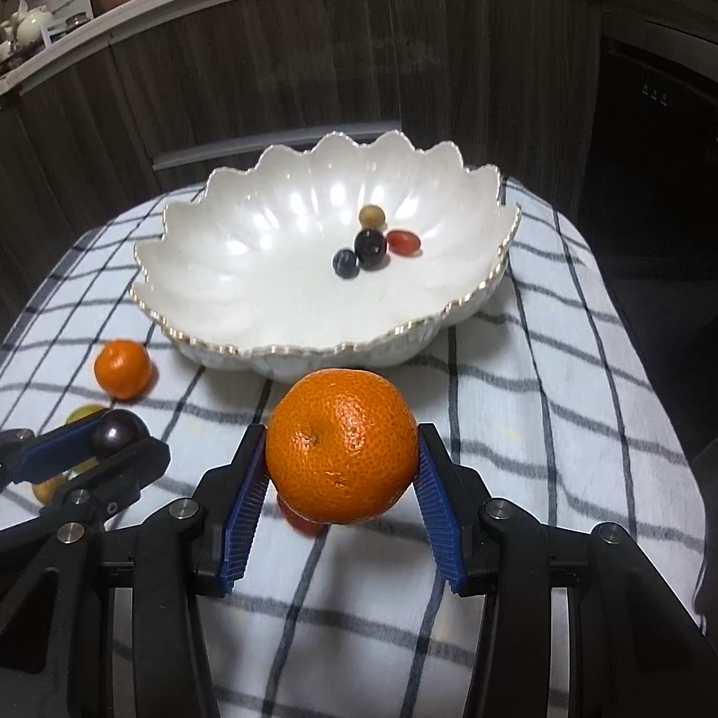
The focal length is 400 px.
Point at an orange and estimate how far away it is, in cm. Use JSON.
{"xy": [343, 453], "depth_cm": 9.6}
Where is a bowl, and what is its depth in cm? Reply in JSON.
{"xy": [239, 282], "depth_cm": 32.4}
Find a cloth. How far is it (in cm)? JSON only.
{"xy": [535, 393], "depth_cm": 20.4}
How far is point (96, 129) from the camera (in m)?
0.73
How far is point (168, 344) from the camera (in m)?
0.29
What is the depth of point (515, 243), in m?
0.31
